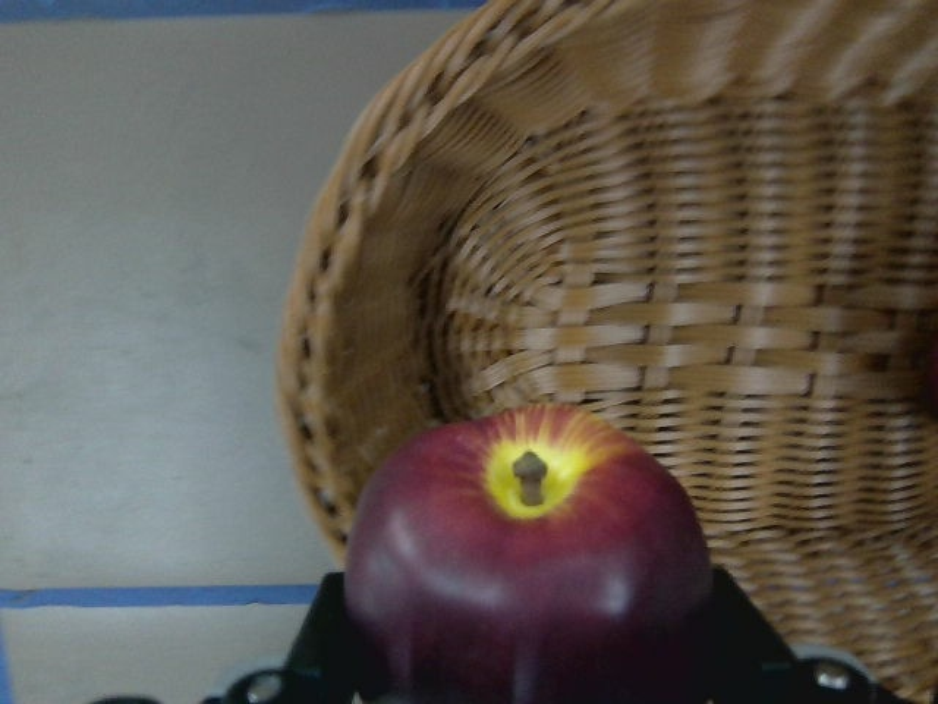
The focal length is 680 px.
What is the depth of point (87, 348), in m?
0.271
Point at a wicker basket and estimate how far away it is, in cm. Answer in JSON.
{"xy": [650, 213], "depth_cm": 25.1}
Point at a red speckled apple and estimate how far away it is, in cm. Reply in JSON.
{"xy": [529, 565], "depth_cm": 12.1}
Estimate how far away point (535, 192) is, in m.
0.250
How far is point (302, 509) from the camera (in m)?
0.290
